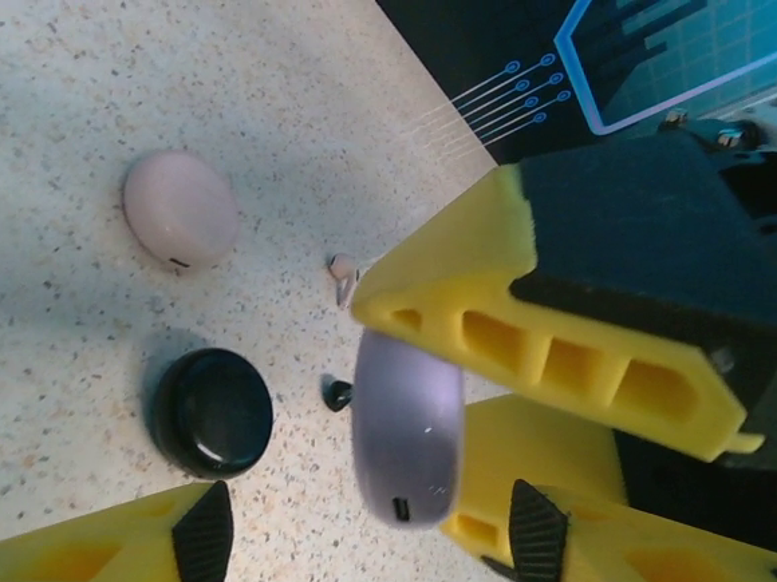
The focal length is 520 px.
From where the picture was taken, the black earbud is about 0.267 m away.
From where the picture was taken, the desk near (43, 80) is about 0.187 m away.
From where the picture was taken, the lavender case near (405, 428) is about 0.089 m away.
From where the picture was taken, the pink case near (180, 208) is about 0.199 m away.
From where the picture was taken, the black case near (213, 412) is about 0.183 m away.
